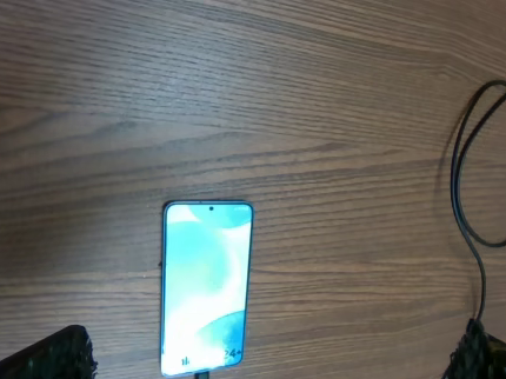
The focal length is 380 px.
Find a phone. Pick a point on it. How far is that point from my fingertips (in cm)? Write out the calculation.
Where the fingertips would meet: at (275, 348), depth ~ 9.5 cm
Phone: at (206, 230), depth ~ 31.9 cm
Ahead = object depth - fingertip depth = 31.9 - 9.5 = 22.4 cm
Right of the fingertips ~ -6.0 cm
Down from the fingertips ~ -1.9 cm
Distance = sqrt(ahead**2 + right**2 + down**2) = sqrt(22.4**2 + (-6.0)**2 + (-1.9)**2) = 23.3 cm
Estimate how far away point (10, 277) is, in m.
0.275
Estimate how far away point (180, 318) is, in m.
0.329
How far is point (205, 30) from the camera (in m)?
0.292
